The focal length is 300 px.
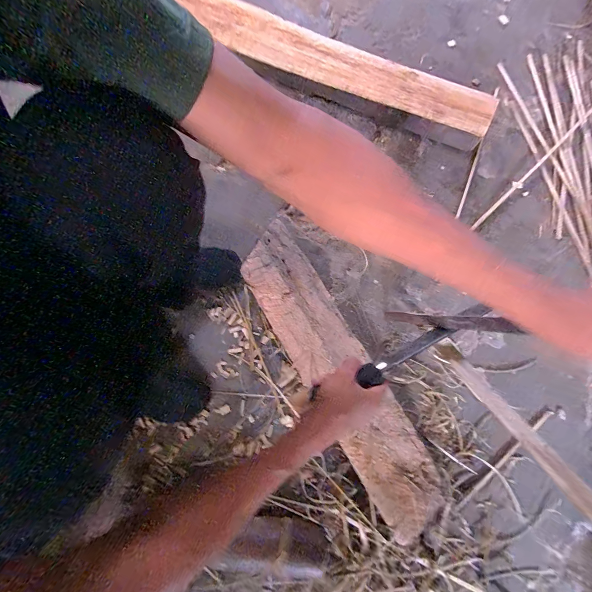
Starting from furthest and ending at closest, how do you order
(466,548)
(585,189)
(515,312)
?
(585,189) > (466,548) > (515,312)

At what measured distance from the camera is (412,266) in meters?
0.254

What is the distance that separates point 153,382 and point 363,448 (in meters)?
0.384

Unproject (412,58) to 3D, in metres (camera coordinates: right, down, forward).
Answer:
(0.273, -0.556, 0.696)

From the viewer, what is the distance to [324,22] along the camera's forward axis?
2.319ft

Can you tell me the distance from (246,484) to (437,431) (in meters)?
0.348

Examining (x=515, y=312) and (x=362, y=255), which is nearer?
(x=515, y=312)

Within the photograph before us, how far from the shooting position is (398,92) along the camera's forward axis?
2.032 ft

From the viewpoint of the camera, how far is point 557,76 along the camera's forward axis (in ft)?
2.186

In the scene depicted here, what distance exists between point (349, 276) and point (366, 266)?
3.8 cm

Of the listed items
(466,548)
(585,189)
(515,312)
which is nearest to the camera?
(515,312)

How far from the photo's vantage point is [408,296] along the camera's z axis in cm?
57.5

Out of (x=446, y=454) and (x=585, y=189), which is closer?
(x=446, y=454)

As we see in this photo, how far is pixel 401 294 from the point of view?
576 mm

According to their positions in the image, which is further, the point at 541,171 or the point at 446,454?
the point at 541,171

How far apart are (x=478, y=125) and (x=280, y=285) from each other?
1.660 ft

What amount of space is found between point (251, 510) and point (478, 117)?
848mm

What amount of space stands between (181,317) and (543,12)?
107.9 centimetres

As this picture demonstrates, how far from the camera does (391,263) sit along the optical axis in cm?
59.1

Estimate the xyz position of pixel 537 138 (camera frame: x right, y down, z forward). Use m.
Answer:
(0.527, -0.344, 0.648)

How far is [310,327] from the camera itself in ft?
1.699

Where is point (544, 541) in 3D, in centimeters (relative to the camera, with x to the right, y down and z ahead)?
(42.0, 41.5, 50.2)

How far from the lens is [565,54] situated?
0.661 metres
